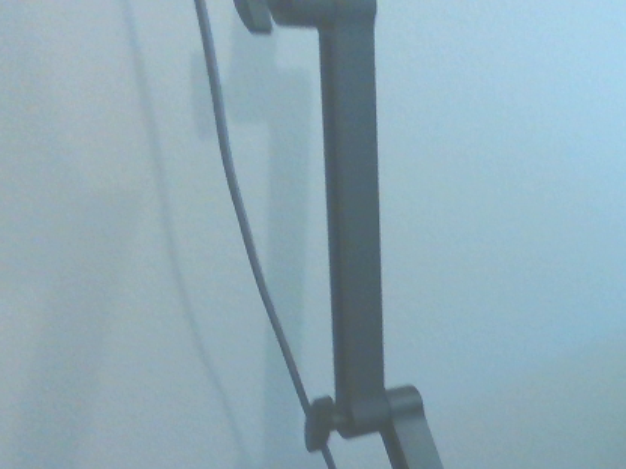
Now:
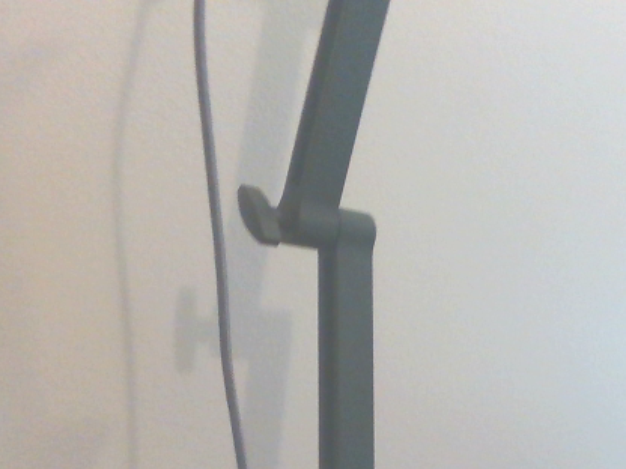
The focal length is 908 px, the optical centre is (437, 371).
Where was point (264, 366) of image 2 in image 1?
[285, 130]
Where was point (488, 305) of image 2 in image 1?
[526, 50]
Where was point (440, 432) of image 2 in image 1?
[471, 185]
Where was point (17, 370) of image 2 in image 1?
[43, 147]
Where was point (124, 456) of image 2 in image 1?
[156, 222]
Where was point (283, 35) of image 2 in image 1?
out of view
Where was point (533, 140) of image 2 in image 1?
out of view
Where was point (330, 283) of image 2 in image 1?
[331, 66]
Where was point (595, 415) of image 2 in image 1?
out of view
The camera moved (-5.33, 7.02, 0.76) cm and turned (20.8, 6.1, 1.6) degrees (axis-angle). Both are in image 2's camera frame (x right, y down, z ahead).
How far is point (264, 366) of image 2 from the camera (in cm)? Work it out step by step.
Match in image 1: (285, 130)
Lens distortion: small
Corrected for the turn = (285, 130) rotated by (-20.8, -6.1, -1.6) degrees = (186, 470)
Shift in y = 470 − 366 = 104 px
Pixels from centre = 470 − 371 = 99 px
Depth = (focal length × move down − pixels from centre × move ahead) ÷ shift = (908 × 7.02 − 99 × 0.76) ÷ 104 = (6374.16 − 75.24) ÷ 104 = 6298.92 ÷ 104 = 60.6 cm
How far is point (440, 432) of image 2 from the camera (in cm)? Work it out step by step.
Match in image 1: (471, 185)
Lens distortion: small
Corrected for the turn = (471, 185) rotated by (-20.8, -6.1, -1.6) degrees = (373, 519)
Shift in y = 519 − 432 = 87 px
Pixels from centre = 519 − 371 = 148 px
Depth = (focal length × move down − pixels from centre × move ahead) ÷ shift = (908 × 7.02 − 148 × 0.76) ÷ 87 = (6374.16 − 112.48) ÷ 87 = 6261.68 ÷ 87 = 72.0 cm
